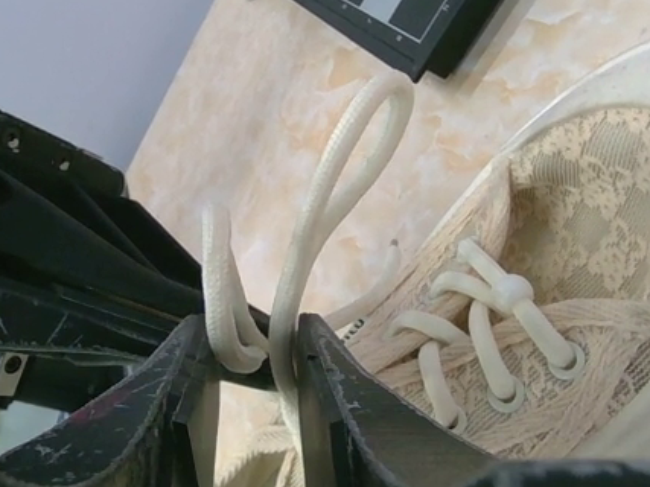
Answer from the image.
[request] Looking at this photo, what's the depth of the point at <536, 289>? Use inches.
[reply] 7.3
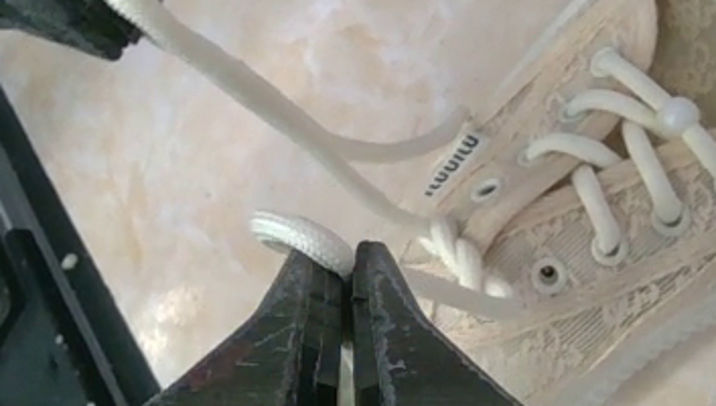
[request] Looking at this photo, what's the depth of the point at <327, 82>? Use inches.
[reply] 14.0
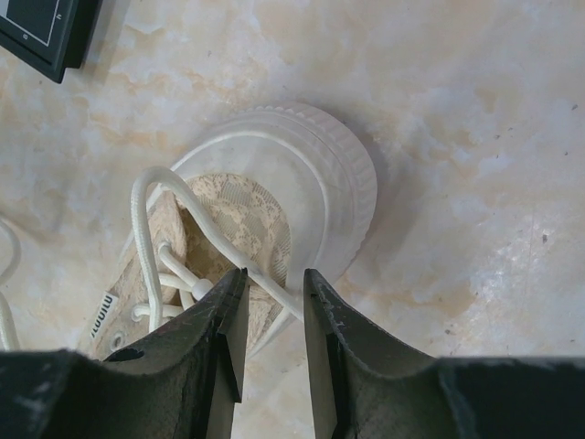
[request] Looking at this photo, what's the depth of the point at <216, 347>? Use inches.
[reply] 3.2
